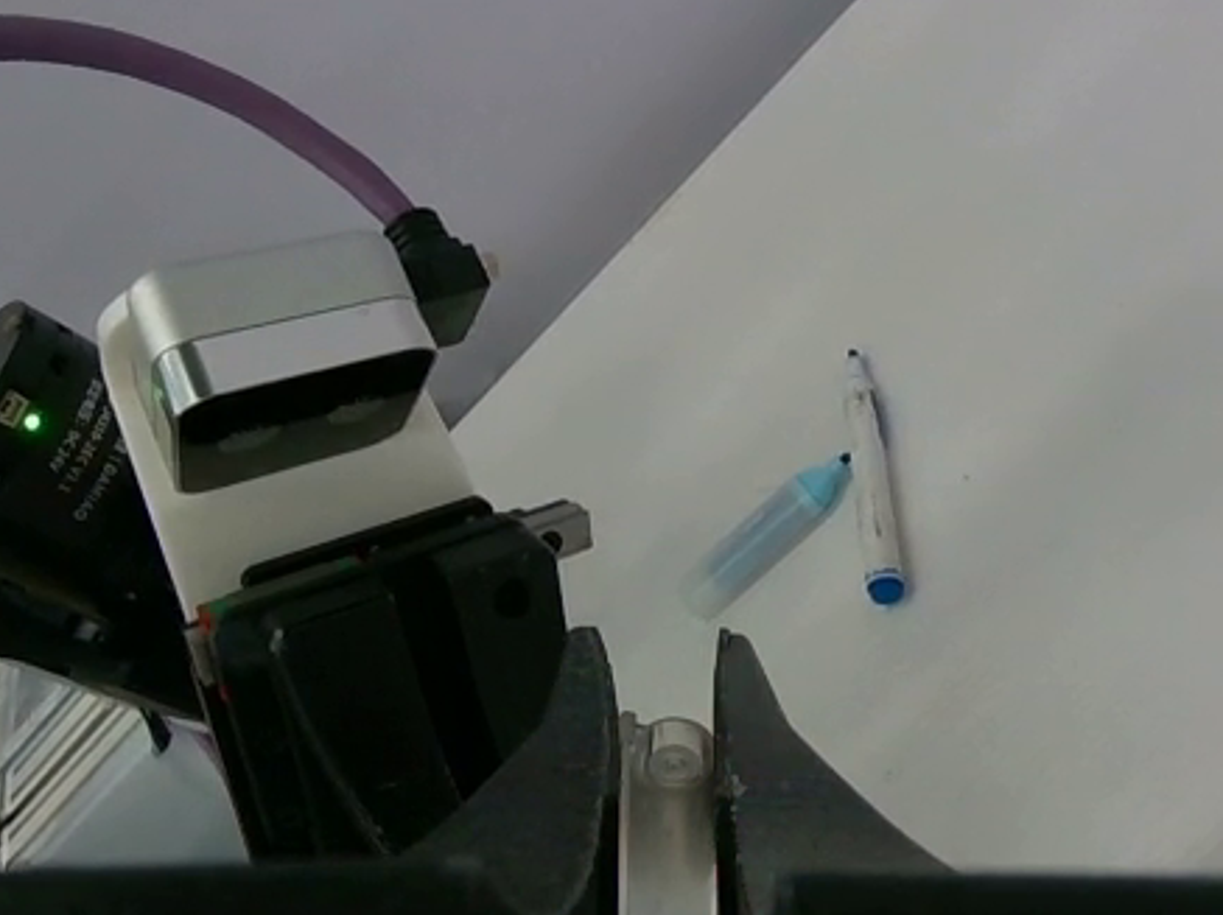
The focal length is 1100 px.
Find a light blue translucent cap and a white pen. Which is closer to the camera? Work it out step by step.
Light blue translucent cap: at (757, 547), depth ~ 50.5 cm
White pen: at (880, 541), depth ~ 45.7 cm
Comparison: 45.7 < 50.5
Answer: white pen
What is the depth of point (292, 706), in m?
0.184
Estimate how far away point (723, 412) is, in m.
0.578
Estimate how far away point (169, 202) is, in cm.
65.5
